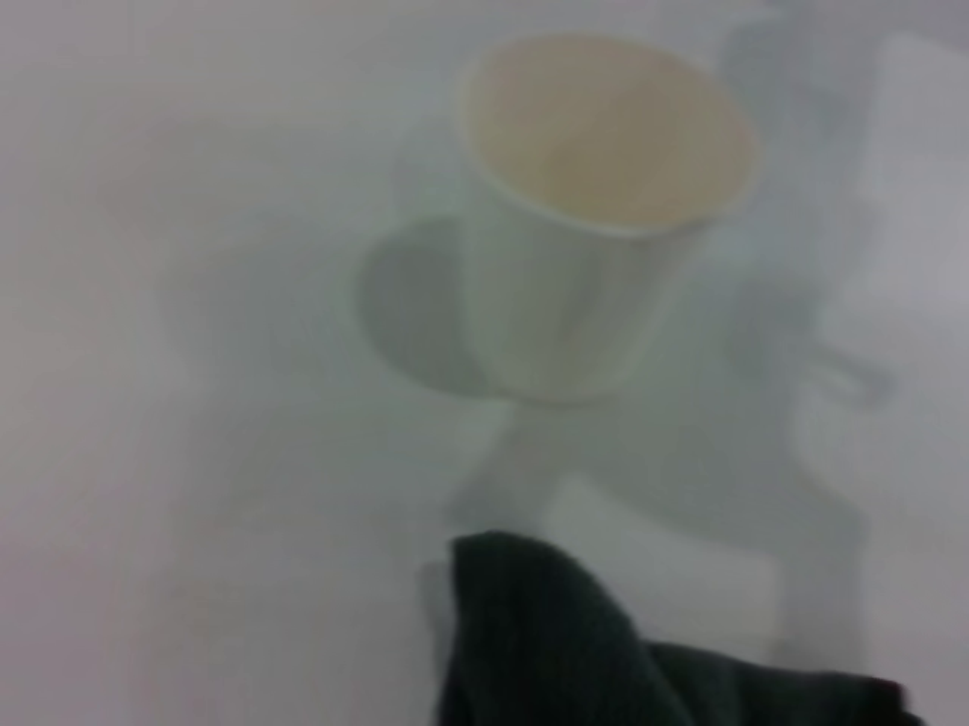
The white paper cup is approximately 60 millimeters in width.
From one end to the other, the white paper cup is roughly 94 millimeters.
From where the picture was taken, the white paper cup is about 208 millimeters away.
